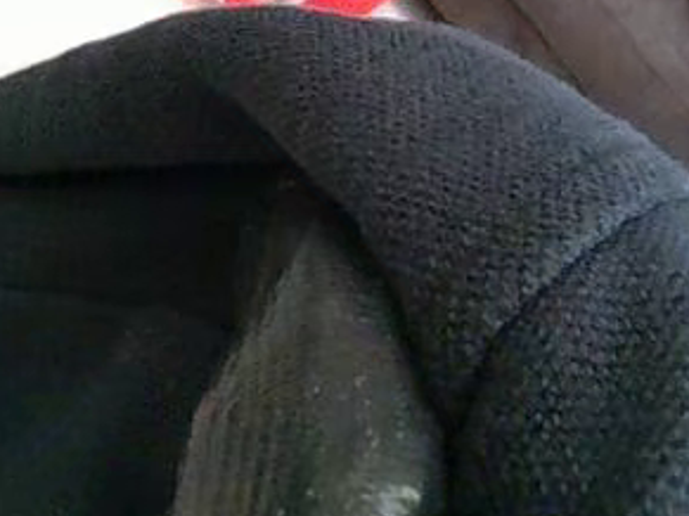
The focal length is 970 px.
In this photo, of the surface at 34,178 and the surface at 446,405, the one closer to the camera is the surface at 446,405.
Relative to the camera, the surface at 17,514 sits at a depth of 10.5 cm.
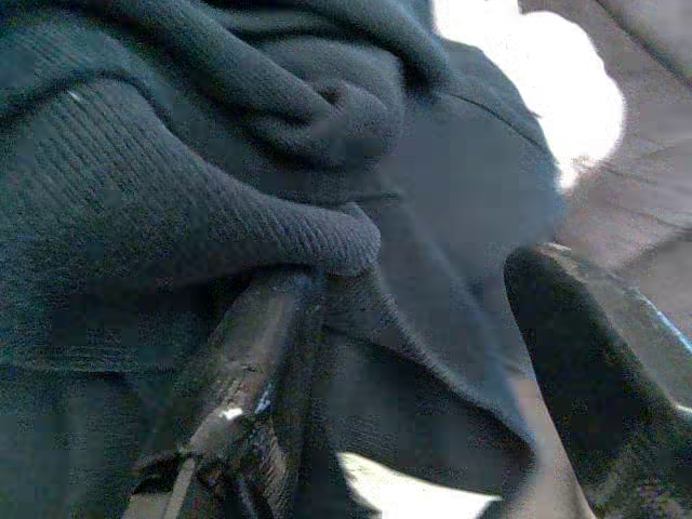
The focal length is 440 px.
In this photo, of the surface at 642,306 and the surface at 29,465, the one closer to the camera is the surface at 642,306.
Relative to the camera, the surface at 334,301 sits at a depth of 10.5 cm.
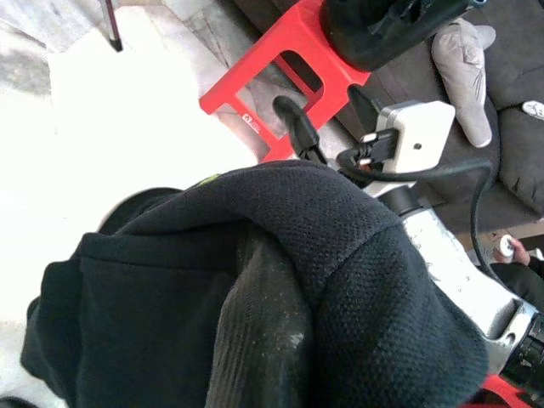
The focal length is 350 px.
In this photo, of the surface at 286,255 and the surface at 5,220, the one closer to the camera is the surface at 286,255.
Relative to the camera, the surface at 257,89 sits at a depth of 121.0 cm.
